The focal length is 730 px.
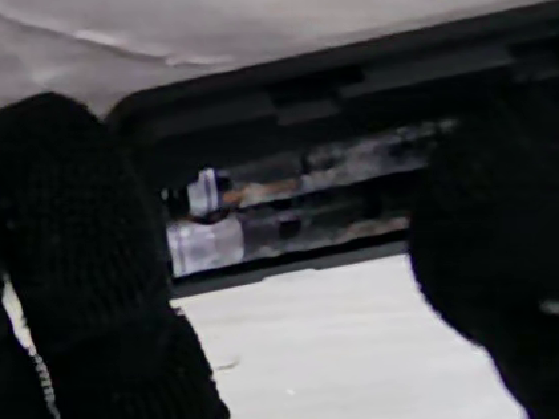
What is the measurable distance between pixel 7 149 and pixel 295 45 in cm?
3.5

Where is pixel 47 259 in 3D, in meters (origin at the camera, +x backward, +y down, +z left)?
(-0.074, 0.005, 0.024)

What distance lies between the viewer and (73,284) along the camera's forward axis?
74 millimetres

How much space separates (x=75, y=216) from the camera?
74 mm

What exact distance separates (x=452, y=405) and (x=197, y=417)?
13.5 centimetres

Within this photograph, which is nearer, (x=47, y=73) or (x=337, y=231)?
(x=47, y=73)

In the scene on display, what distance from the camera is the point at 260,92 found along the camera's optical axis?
0.285ft

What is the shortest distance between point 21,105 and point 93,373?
0.031 meters

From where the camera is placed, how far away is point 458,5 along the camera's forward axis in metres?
0.092

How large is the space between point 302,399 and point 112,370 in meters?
0.106

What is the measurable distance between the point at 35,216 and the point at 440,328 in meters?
0.112

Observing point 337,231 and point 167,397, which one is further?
point 337,231

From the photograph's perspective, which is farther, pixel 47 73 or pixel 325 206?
pixel 325 206

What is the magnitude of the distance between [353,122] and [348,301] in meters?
0.063

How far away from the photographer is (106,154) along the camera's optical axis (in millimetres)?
78

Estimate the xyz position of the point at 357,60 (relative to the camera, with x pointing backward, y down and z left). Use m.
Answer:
(-0.089, -0.017, -0.008)

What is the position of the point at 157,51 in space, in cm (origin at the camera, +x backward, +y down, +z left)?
(-8.4, -1.8, 1.4)

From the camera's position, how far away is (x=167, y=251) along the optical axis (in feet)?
0.311

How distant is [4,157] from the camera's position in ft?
0.243

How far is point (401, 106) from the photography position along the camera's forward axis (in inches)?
3.61

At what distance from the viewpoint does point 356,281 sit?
14.2 centimetres
